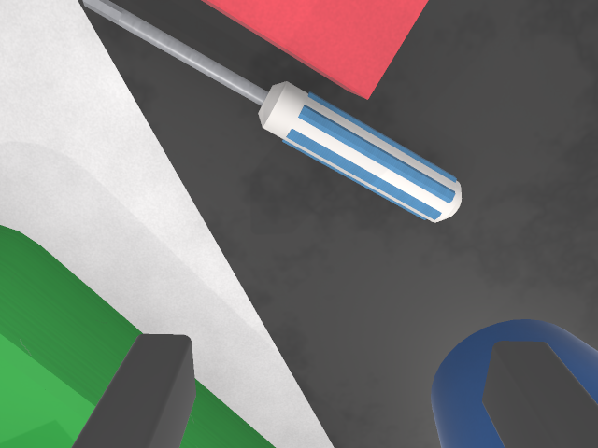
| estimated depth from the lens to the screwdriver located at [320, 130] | 12.4 centimetres |
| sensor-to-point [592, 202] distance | 15.2 centimetres |
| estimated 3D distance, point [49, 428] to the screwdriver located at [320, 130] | 15.5 centimetres |
